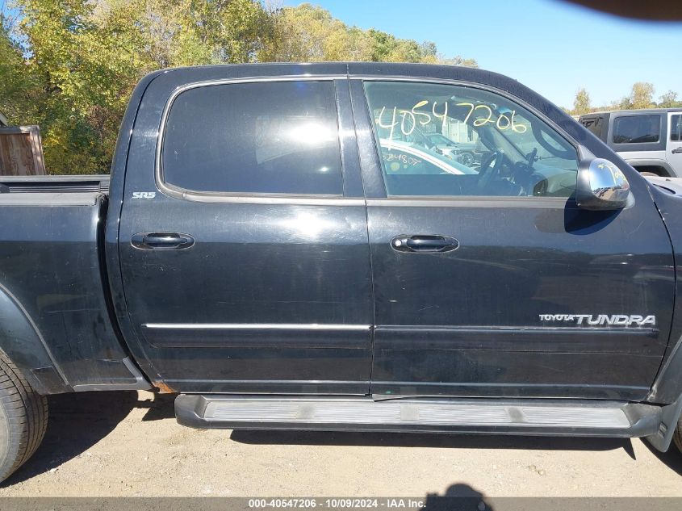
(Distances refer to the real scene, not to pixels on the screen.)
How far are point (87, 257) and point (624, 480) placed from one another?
2.76 metres

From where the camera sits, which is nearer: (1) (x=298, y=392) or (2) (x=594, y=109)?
(1) (x=298, y=392)

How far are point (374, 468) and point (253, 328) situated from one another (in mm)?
1033

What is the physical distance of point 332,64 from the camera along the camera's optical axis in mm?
2393

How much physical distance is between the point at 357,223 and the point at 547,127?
98 centimetres

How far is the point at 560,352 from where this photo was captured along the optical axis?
2197mm

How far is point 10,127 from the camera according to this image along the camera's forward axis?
8312mm

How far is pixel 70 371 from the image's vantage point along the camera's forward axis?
2.31m

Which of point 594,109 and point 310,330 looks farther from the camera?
point 594,109

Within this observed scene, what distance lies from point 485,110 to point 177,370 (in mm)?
1915

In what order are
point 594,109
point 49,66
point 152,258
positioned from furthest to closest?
point 594,109, point 49,66, point 152,258

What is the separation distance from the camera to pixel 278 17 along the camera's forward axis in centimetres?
1861

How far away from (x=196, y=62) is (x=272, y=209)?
11.5 m

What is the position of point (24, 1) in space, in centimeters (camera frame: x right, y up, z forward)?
(-595, 478, 936)

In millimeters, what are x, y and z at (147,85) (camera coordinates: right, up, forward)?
(-922, 807, 2369)

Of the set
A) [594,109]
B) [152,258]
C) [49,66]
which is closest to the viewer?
[152,258]

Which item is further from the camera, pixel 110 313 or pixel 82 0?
pixel 82 0

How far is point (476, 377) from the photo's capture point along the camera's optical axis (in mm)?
2268

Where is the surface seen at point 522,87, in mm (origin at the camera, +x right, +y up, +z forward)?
(843, 779, 2311)

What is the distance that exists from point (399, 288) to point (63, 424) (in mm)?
2316

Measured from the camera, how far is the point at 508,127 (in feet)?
7.99

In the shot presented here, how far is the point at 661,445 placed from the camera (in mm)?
2252

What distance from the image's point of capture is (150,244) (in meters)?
2.16
